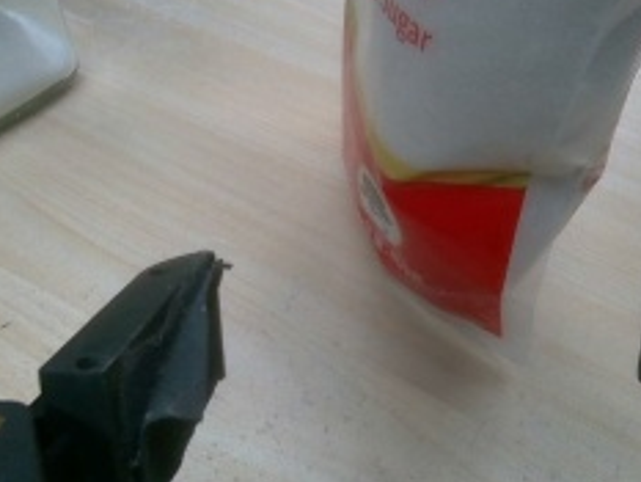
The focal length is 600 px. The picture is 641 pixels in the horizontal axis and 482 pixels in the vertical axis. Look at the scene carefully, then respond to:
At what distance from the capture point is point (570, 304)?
0.578 ft

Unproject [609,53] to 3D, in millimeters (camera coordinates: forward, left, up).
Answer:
(94, -47, 31)

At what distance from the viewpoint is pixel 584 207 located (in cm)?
20.3

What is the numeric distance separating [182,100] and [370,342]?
13.1 centimetres

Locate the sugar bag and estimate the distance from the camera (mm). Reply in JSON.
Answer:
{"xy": [496, 92], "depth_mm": 106}

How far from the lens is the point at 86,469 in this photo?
69 millimetres

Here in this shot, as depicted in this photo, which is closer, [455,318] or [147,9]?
[455,318]

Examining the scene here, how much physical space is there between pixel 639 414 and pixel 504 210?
0.076 meters

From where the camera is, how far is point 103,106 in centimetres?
24.2

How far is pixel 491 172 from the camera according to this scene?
0.120 m

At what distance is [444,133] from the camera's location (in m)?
0.119

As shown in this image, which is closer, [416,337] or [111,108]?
[416,337]

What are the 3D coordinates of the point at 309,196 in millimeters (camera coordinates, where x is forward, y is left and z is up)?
(207, 3, 15)

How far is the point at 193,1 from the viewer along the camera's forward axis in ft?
0.973

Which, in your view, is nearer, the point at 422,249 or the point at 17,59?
the point at 422,249

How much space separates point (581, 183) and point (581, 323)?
69 mm

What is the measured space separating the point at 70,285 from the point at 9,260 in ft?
0.075

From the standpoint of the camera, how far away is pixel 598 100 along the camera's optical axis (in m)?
0.102
